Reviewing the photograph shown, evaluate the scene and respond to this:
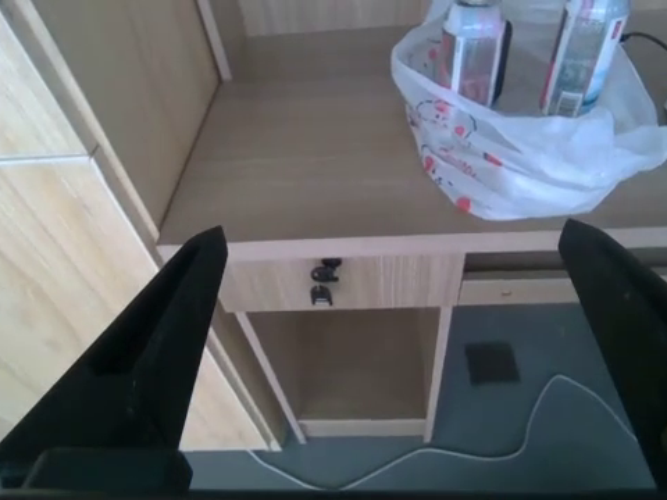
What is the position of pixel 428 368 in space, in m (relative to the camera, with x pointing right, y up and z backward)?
(0.167, -0.206, -0.772)

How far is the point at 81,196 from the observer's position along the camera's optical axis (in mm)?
409

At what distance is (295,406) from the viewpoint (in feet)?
2.743

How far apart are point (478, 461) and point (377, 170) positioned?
2.331ft

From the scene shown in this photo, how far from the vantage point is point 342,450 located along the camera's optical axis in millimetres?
933

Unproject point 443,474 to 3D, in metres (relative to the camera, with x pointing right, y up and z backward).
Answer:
(0.225, -0.453, -0.895)

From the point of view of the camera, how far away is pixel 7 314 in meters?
0.547

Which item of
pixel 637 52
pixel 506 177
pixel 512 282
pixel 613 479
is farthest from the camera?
pixel 613 479

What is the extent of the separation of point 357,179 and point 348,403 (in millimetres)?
544

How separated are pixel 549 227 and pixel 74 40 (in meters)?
0.423

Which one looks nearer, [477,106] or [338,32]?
[477,106]

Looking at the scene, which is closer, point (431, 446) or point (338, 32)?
point (338, 32)

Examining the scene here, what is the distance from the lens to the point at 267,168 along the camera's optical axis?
0.508 metres

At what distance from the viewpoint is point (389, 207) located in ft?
1.496

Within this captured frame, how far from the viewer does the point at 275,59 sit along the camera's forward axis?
663 millimetres

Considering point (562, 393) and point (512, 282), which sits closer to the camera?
point (512, 282)

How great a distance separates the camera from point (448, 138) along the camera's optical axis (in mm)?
431

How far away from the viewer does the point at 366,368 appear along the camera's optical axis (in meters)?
0.917

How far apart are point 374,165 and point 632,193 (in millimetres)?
260

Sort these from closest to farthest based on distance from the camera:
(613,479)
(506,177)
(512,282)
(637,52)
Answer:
(506,177)
(512,282)
(637,52)
(613,479)

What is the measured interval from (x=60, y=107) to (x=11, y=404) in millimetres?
612

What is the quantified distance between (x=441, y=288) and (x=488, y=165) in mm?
159

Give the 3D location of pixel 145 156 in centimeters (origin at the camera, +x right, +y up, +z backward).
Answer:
(-17.8, 8.9, -44.3)
